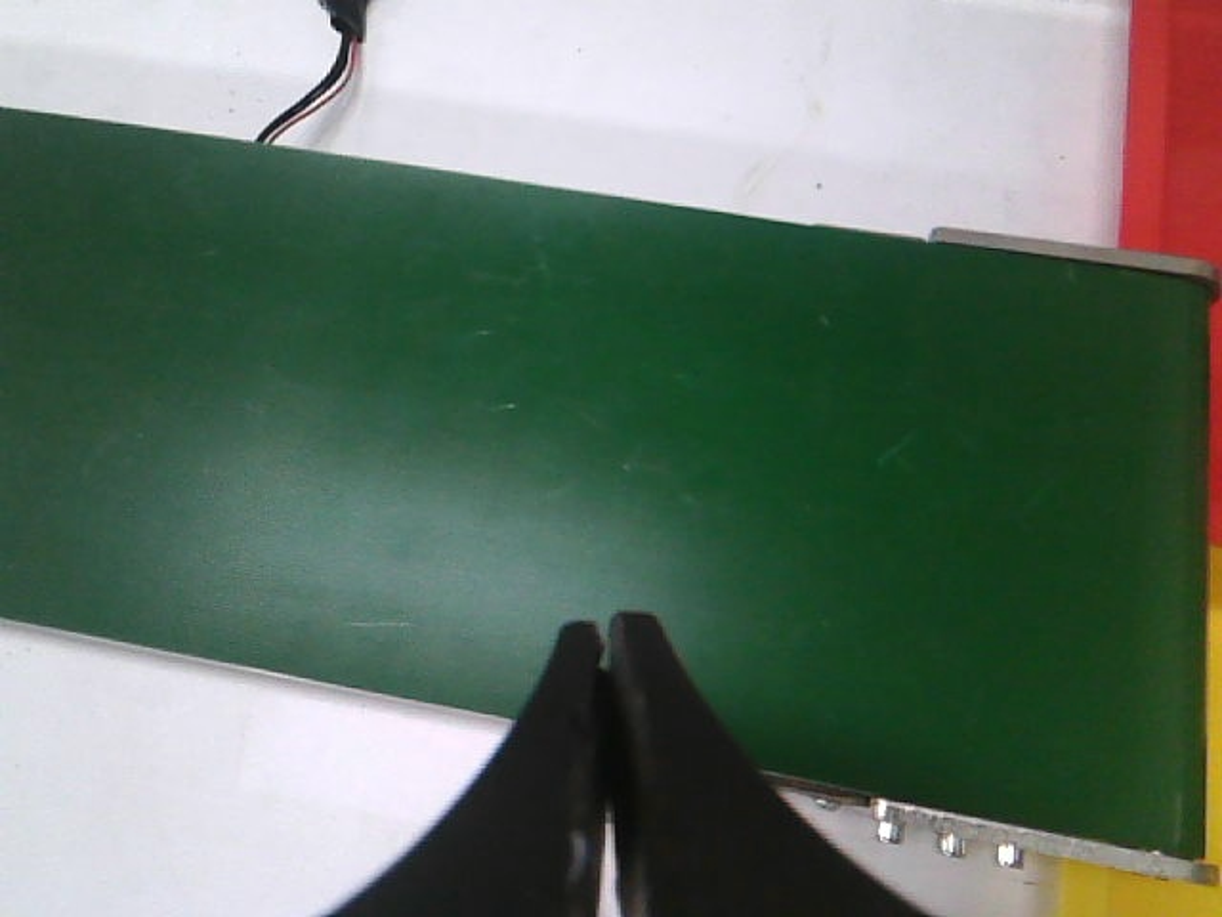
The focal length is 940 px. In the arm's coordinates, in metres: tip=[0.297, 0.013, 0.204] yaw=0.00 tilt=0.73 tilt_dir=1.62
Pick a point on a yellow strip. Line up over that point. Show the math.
Yellow strip: pixel (1096, 883)
Where the gripper would land: (653, 750)
Error right in the image ≈ 0.119 m
Error up in the image ≈ -0.034 m
Image right, in the arm's axes = (cos(yaw), sin(yaw)) = (cos(0.00), sin(0.00)) = (1.000, 0.000)
Image up, in the arm's axes = (-sin(yaw), cos(yaw)) = (0.000, 1.000)
Move = error right × image right + error up × image up = 0.119 × (1.000, 0.000) + (-0.034) × (0.000, 1.000) = (0.119, -0.034) m
New position = tip + move = (0.297, 0.013) + (0.119, -0.034) = (0.416, -0.021) m
Length of the move = √(0.119² + (-0.034)²) = 0.124 m
Lined up before moving (within 0.02 m)? 0.124 ≥ 0.02, so no
